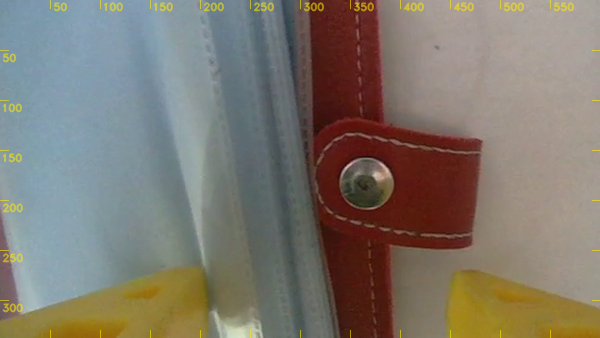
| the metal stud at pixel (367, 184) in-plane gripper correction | Right 0.7 cm, up 2.2 cm. |
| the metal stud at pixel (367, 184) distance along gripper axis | 0.5 cm. |
